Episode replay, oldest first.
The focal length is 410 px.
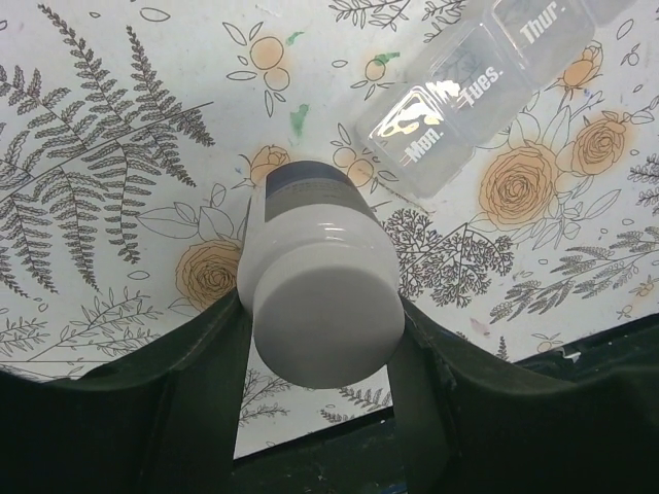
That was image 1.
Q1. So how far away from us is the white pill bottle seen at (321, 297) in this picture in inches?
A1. 4.0 in.

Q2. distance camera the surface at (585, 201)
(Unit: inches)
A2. 7.8 in.

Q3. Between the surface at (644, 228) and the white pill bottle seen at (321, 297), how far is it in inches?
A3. 8.0 in.

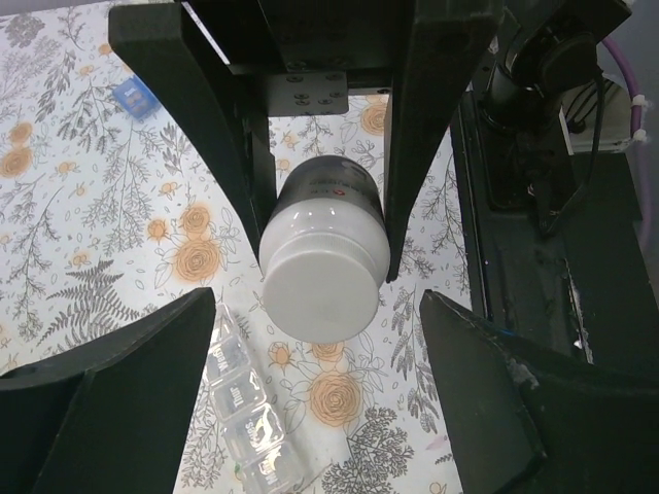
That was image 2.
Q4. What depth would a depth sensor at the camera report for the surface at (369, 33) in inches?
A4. 4.8 in.

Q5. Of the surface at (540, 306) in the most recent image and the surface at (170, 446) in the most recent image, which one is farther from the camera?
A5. The surface at (540, 306) in the most recent image.

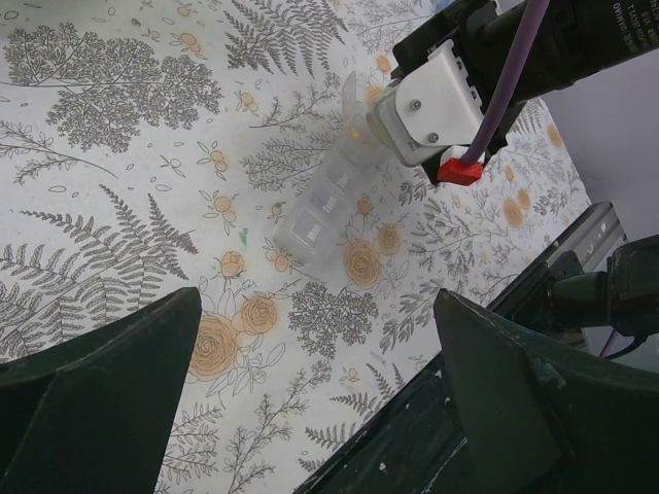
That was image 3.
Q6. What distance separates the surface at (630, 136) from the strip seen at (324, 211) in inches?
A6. 22.5 in.

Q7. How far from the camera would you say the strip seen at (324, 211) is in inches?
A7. 12.0 in.

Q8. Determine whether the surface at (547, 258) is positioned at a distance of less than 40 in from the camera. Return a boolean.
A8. True

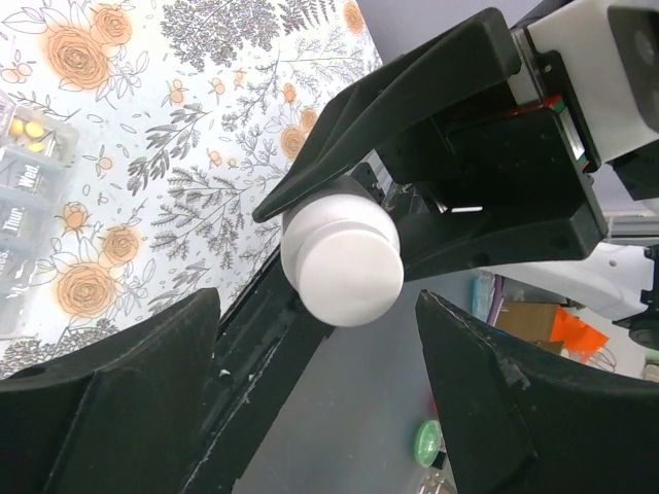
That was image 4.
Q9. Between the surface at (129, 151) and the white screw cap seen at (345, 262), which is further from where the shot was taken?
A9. The surface at (129, 151).

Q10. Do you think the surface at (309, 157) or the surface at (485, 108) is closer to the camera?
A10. The surface at (485, 108).

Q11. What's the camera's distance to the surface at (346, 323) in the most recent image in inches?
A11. 6.0 in.

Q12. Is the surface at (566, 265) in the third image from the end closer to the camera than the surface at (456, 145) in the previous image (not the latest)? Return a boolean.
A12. False

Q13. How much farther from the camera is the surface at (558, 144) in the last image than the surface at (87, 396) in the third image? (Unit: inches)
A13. 2.6 in.

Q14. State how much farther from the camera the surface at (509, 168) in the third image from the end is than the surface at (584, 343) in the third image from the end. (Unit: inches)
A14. 2.2 in.

